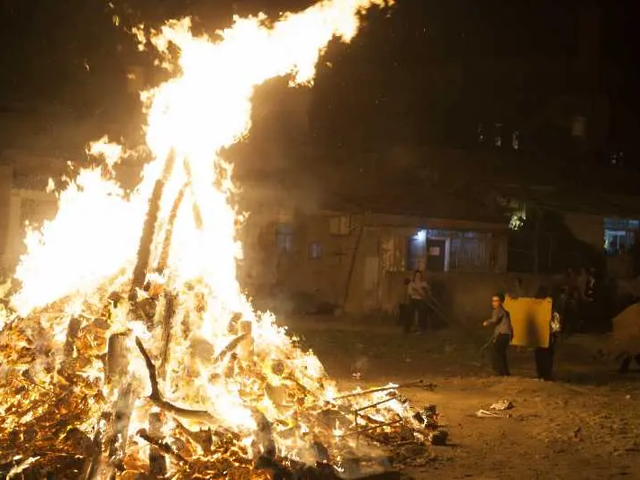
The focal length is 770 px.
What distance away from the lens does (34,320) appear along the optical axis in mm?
9226

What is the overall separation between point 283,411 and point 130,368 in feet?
5.91

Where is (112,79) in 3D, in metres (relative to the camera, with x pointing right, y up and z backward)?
(-7.36, 5.67, -27.16)

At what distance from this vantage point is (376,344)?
58.2 feet

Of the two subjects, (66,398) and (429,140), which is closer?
(66,398)

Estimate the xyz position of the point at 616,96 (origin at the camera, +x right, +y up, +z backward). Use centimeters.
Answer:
(1444, 698, -3715)

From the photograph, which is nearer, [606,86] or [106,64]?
[106,64]

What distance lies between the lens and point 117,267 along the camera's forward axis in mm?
10093

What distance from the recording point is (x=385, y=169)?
92.7 ft

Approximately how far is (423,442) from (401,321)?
38.6ft

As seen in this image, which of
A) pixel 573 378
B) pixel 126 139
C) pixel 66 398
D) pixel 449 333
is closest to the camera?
pixel 66 398

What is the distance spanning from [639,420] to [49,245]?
858 cm

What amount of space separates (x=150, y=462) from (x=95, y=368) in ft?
5.79

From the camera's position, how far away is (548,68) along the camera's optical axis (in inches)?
1383

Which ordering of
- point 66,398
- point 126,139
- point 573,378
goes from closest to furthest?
point 66,398 < point 573,378 < point 126,139

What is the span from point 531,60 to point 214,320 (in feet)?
95.3

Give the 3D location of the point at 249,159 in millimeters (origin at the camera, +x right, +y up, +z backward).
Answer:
(-2368, 2703, -25841)

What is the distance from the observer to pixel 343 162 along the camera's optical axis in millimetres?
27539

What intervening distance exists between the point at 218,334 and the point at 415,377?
533 cm

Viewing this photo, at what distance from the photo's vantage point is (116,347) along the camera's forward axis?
807 centimetres

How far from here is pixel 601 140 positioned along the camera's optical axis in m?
36.2

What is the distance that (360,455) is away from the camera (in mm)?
7793

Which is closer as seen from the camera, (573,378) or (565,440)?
(565,440)
